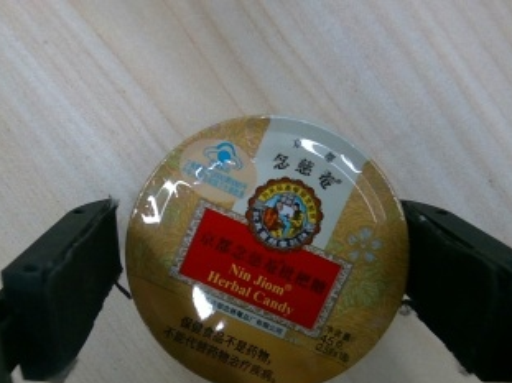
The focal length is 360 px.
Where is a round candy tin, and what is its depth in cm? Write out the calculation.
Location: (265, 250)
Opposite edges: (127, 253), (407, 253)
Span in the image = 407 − 127 = 280 px
Real span ≈ 6.1 cm
Depth = focal length × real span ÷ span in the image = 360 × 6.1 ÷ 280 = 7.8 cm
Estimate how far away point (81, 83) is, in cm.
10.8
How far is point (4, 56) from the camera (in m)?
0.108
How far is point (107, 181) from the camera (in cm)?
11.0
